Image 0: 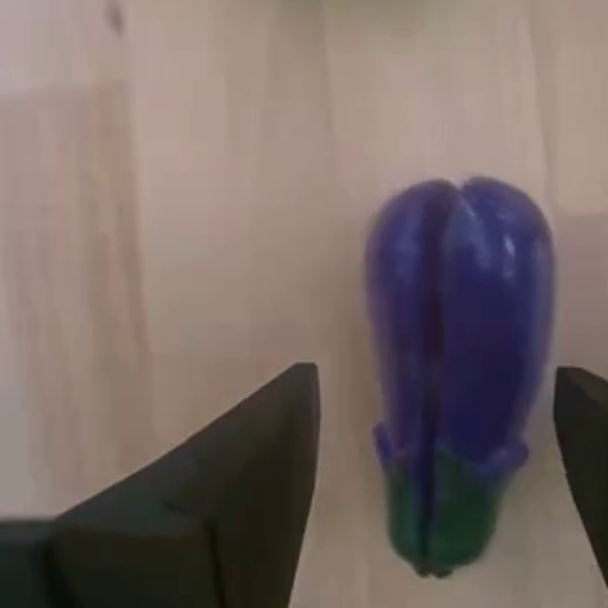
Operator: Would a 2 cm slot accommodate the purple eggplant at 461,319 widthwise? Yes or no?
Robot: No
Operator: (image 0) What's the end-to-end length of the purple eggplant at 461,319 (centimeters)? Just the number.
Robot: 7.0
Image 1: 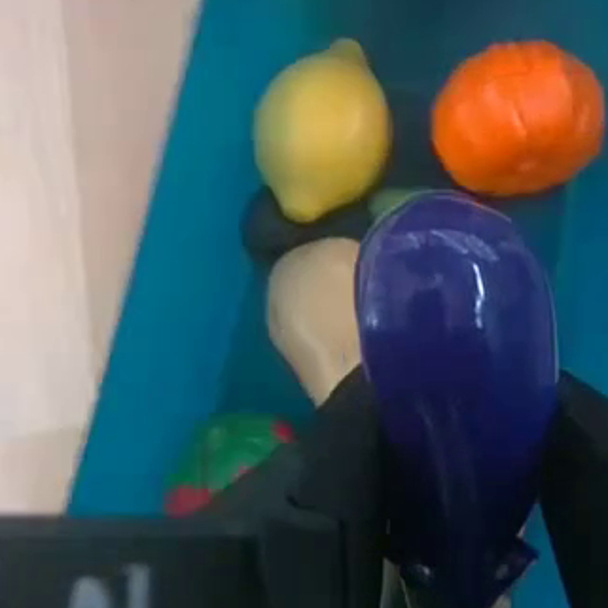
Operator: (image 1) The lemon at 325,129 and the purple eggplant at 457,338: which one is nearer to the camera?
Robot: purple eggplant
